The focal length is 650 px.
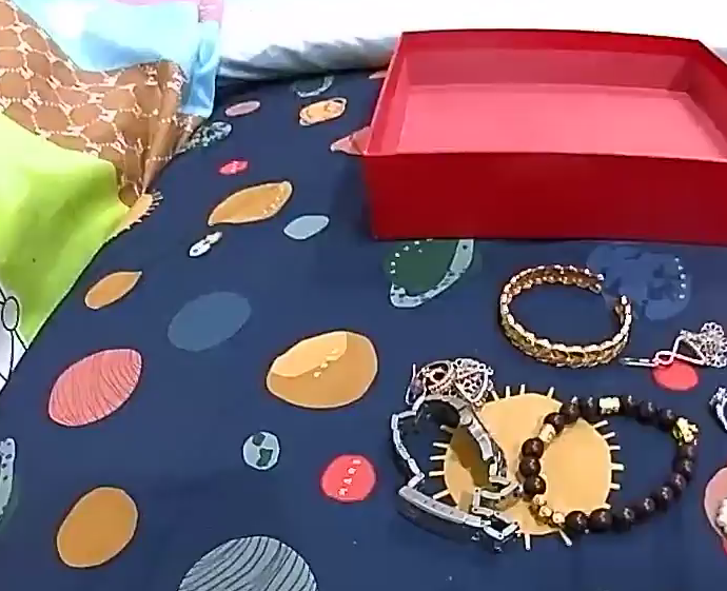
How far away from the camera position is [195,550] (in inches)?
8.03

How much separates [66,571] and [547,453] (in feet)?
0.592

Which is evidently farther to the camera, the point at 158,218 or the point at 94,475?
the point at 158,218

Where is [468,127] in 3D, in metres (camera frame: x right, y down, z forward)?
(0.071, -0.117, 0.434)

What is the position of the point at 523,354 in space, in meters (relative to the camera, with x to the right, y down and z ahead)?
(0.066, 0.023, 0.262)

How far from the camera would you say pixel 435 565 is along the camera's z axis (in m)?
0.191

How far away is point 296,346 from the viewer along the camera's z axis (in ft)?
0.919

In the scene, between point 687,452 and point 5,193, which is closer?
point 687,452

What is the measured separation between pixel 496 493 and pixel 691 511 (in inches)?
2.77

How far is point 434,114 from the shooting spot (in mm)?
460

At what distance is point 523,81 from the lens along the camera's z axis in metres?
0.494

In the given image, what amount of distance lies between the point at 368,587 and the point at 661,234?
0.227 metres

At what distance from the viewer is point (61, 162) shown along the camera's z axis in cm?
37.6

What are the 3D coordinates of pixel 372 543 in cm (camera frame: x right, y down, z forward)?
(0.3, 8.0, 20.0)

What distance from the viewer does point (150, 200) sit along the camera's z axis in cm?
42.6

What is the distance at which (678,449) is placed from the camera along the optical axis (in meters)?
0.213

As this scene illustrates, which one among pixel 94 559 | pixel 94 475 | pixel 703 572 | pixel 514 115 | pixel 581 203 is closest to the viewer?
pixel 703 572

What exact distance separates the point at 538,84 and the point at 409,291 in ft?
0.927

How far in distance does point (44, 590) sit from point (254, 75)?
1.561 ft

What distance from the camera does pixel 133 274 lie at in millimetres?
345

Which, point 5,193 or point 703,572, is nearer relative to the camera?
point 703,572

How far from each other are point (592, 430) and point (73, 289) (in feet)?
0.959

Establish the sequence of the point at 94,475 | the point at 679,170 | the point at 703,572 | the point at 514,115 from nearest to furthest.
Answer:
the point at 703,572
the point at 94,475
the point at 679,170
the point at 514,115
